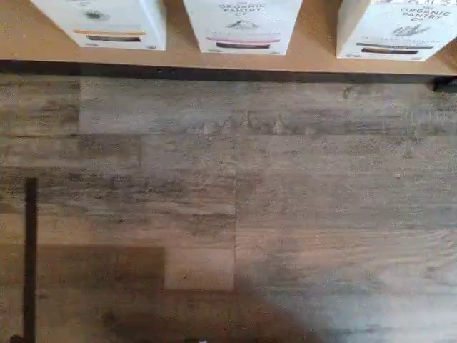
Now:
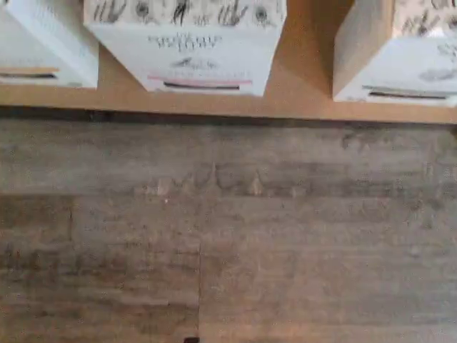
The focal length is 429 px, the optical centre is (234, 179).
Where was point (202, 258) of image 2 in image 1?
[238, 180]
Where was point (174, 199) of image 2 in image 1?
[216, 137]
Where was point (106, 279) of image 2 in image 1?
[166, 195]
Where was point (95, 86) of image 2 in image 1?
[163, 49]
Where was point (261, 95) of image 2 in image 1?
[284, 54]
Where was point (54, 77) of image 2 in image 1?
[139, 40]
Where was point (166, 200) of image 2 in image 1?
[210, 138]
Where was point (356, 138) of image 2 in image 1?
[354, 90]
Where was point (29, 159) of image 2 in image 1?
[109, 107]
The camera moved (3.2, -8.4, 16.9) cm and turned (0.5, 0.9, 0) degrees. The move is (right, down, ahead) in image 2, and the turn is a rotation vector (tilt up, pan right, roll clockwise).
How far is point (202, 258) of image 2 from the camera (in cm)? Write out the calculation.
In image 1: (238, 180)
Lens distortion: small
With the camera's turn undone = (238, 180) rotated by (-0.5, -0.9, 0) degrees = (231, 184)
Disparity in y = 184 − 258 = -74 px
Pixels from centre = 184 − 179 = 5 px
Depth = (focal length × move down − pixels from centre × move ahead) / disparity = (429 × (-8.4) − 5 × 16.9) / (-74) = (-3603.6 − 84.5) / (-74) = -3688.1 / (-74) = 49.8 cm
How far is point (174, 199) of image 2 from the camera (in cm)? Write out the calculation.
In image 1: (216, 137)
Lens distortion: small
With the camera's turn undone = (216, 137) rotated by (-0.5, -0.9, 0) degrees = (209, 141)
Disparity in y = 141 − 199 = -58 px
Pixels from centre = 141 − 179 = -38 px
Depth = (focal length × move down − pixels from centre × move ahead) / disparity = (429 × (-8.4) − (-38) × 16.9) / (-58) = (-3603.6 − (-642.2)) / (-58) = -2961.4 / (-58) = 51.1 cm
